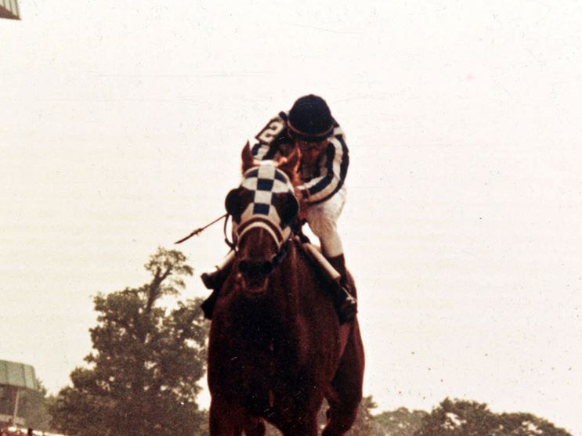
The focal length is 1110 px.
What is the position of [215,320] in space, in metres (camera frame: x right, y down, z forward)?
(-0.50, 0.68, 7.42)

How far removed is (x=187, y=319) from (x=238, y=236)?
65021 mm

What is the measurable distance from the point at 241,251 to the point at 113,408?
6316 cm

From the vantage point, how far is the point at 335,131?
8.61 m

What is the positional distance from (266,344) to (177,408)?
63.8 m

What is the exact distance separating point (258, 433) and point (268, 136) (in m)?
2.34

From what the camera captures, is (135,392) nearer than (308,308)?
No

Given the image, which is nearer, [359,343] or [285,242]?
[285,242]

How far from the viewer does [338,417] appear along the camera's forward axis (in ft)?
32.7

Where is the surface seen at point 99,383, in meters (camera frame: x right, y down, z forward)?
(-12.04, 10.37, 69.76)

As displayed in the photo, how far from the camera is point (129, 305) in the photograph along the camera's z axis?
7016cm

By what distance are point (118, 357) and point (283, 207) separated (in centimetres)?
6402

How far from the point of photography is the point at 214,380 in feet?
24.1

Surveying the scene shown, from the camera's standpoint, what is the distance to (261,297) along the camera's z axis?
7110 mm

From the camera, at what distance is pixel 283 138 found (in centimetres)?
847

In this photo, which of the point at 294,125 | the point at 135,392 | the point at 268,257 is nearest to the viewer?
the point at 268,257

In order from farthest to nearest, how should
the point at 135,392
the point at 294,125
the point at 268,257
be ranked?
the point at 135,392
the point at 294,125
the point at 268,257

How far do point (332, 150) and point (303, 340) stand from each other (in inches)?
65.4

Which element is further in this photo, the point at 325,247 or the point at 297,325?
the point at 325,247

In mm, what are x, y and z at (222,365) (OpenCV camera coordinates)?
(-447, 970, 7295)

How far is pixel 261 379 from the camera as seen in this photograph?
721 cm

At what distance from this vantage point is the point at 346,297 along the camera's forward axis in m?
8.39

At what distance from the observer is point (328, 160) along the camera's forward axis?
836cm
